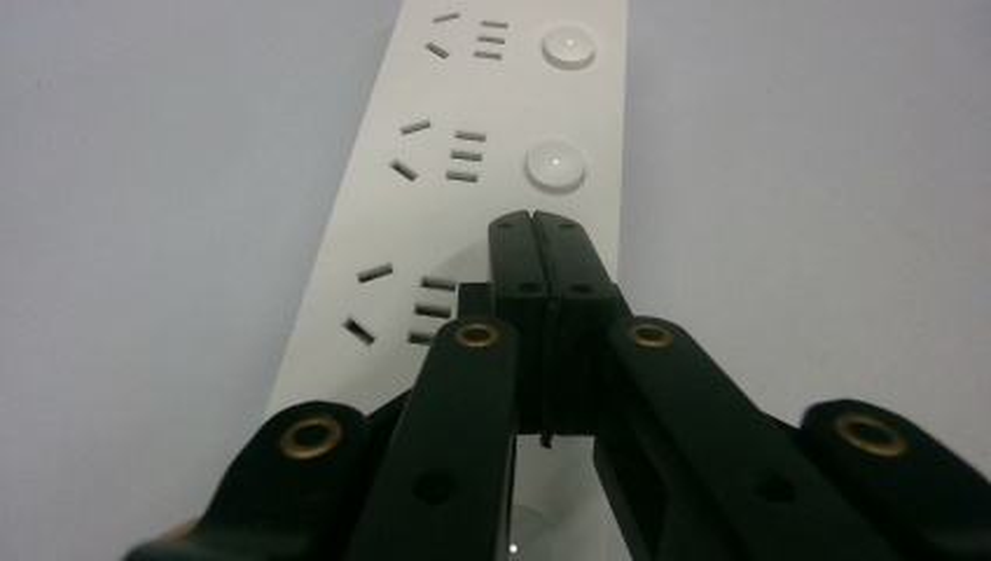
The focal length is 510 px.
[INFO] sensor-to-round button distance (centimetres): 13
[INFO] the strip camera depth (centimetres): 14
